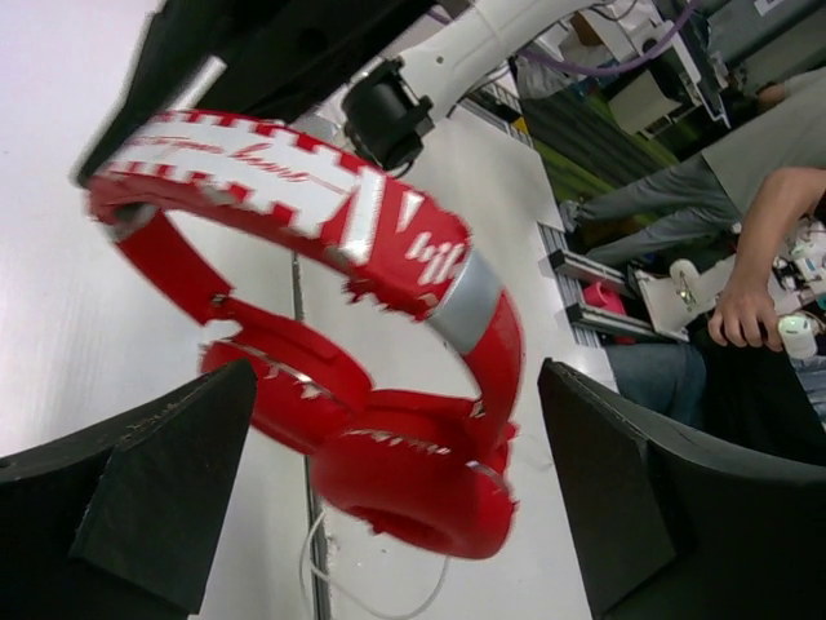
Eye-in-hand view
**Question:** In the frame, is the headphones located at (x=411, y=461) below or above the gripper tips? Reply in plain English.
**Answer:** In the frame, the headphones located at (x=411, y=461) is below the gripper tips.

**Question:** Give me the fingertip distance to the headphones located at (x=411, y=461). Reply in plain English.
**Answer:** Distance from the fingertips to the headphones located at (x=411, y=461): 1.8 inches.

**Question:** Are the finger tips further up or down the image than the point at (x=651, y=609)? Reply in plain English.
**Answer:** The finger tips are further up in the image.

